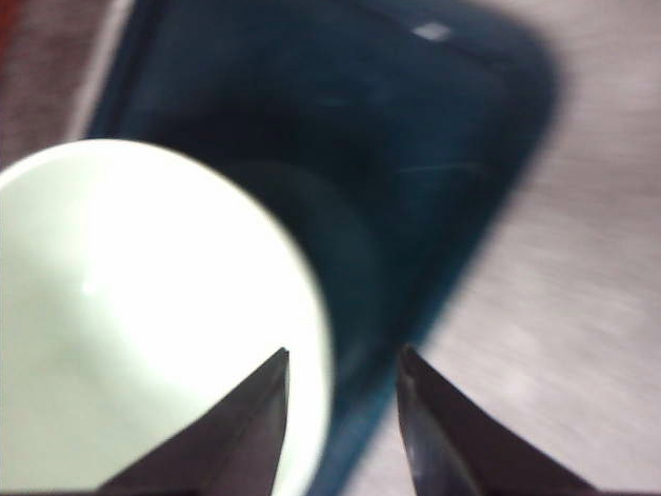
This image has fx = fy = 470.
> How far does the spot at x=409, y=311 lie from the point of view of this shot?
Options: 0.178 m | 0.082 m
0.178 m
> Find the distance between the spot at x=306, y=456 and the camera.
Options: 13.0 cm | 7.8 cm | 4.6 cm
13.0 cm
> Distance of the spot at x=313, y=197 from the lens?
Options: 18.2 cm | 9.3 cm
18.2 cm
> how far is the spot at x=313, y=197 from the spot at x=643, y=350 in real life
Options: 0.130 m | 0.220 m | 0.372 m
0.130 m
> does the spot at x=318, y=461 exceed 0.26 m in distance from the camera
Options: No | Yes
No
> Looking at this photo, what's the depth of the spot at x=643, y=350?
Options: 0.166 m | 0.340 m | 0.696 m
0.166 m
